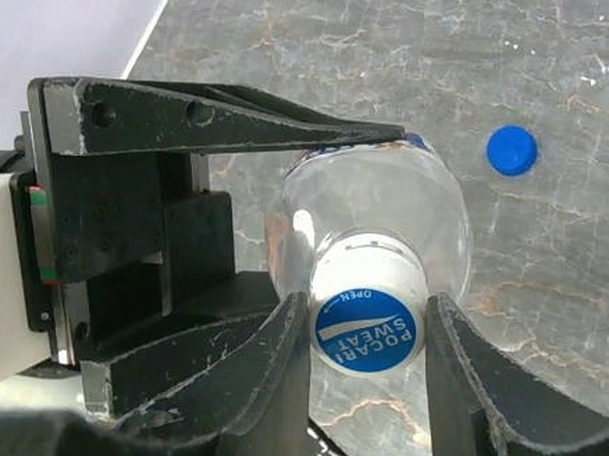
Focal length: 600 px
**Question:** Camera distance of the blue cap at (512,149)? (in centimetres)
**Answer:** It's 37.1 cm away.

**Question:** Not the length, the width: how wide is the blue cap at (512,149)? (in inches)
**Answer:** Around 1.1 in across.

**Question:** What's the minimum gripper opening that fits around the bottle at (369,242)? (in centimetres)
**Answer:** The bottle at (369,242): about 6.5 cm.

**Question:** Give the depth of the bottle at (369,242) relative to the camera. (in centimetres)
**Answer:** Approximately 15.7 cm.

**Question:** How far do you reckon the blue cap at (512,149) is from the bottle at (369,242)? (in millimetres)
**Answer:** It's about 237 mm.

